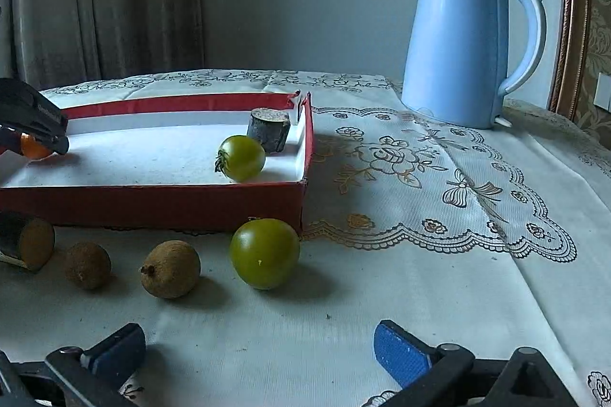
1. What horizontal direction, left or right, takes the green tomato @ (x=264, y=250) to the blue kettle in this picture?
right
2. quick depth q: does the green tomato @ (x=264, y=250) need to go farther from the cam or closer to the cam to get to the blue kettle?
farther
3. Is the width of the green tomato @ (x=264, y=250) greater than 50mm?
No.
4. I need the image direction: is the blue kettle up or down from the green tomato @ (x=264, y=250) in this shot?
up
